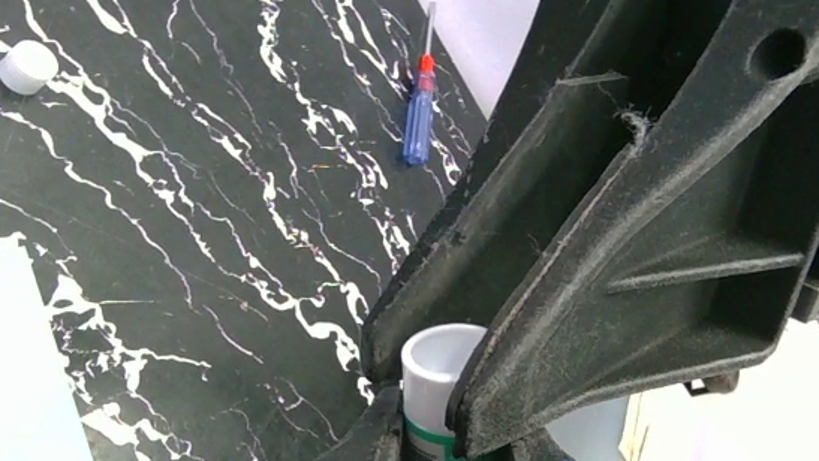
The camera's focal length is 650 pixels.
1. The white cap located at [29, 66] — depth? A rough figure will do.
roughly 0.32 metres
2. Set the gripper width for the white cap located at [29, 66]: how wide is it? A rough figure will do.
roughly 0.03 metres
